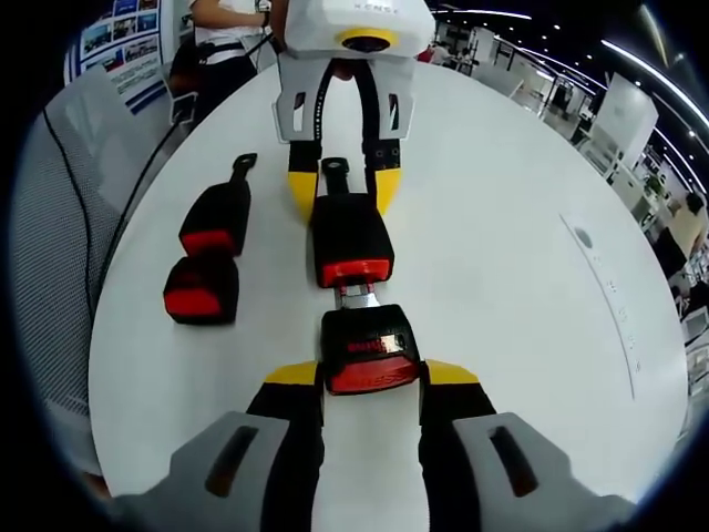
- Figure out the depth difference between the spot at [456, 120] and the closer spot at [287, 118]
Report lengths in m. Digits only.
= 0.241
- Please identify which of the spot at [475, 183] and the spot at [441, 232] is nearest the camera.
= spot at [441, 232]
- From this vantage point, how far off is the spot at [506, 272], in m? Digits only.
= 0.189
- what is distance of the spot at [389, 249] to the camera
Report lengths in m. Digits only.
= 0.149
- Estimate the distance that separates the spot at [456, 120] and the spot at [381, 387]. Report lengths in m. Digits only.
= 0.466
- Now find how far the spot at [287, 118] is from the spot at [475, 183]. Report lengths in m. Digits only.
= 0.228
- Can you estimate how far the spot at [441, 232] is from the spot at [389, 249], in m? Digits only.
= 0.081
